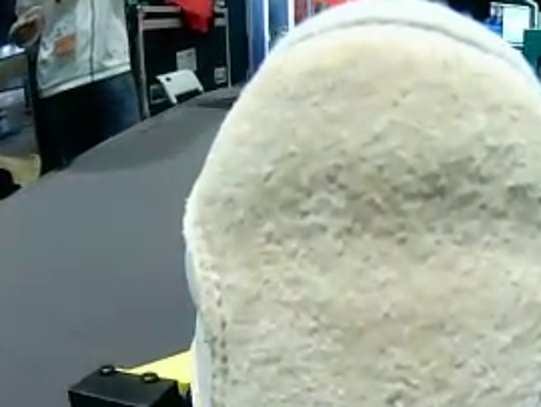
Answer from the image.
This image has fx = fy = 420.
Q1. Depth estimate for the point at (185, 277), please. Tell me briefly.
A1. Seen from the camera, the point at (185, 277) lies at a depth of 22.9 centimetres.

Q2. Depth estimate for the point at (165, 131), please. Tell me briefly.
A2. Seen from the camera, the point at (165, 131) lies at a depth of 59.5 centimetres.

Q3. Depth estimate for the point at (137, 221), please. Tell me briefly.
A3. Seen from the camera, the point at (137, 221) lies at a depth of 30.4 centimetres.

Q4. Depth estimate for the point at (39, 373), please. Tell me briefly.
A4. Seen from the camera, the point at (39, 373) lies at a depth of 16.1 centimetres.

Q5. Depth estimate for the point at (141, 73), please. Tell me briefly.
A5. Seen from the camera, the point at (141, 73) lies at a depth of 196.8 centimetres.

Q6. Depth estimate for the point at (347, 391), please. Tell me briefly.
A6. Seen from the camera, the point at (347, 391) lies at a depth of 5.4 centimetres.

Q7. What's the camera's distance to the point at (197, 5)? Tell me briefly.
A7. Along the camera's viewing axis, the point at (197, 5) is 218.4 centimetres out.

